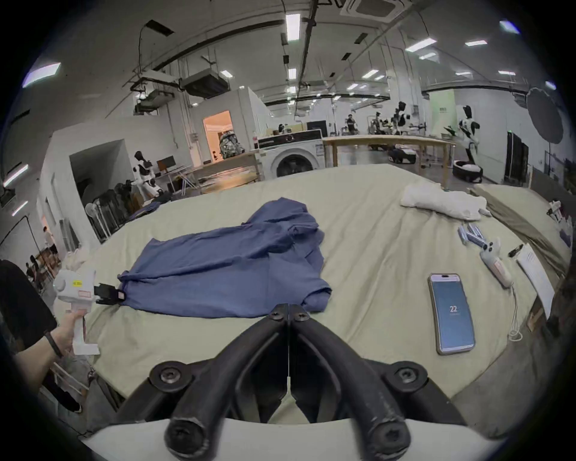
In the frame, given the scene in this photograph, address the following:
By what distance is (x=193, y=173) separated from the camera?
163.2cm

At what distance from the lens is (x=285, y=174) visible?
160.2 centimetres

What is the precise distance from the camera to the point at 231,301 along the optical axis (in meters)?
0.296

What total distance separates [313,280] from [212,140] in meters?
7.356

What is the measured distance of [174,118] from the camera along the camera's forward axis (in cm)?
440.9

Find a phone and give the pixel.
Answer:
(451, 311)

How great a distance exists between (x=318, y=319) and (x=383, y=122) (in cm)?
707.8

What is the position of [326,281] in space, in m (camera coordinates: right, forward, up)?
(0.072, 0.304, -0.096)

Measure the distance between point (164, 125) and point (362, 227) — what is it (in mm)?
7238

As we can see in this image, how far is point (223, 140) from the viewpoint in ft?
5.323

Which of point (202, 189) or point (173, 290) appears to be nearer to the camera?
point (173, 290)

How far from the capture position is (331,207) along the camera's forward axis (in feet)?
1.803

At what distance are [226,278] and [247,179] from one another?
169.8 cm

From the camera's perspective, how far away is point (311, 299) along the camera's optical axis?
263 millimetres

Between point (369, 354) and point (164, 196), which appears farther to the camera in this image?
point (164, 196)

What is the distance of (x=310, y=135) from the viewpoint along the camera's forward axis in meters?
1.378

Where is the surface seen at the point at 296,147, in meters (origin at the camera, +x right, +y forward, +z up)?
(0.075, 1.432, 0.751)

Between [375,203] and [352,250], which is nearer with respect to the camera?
[352,250]
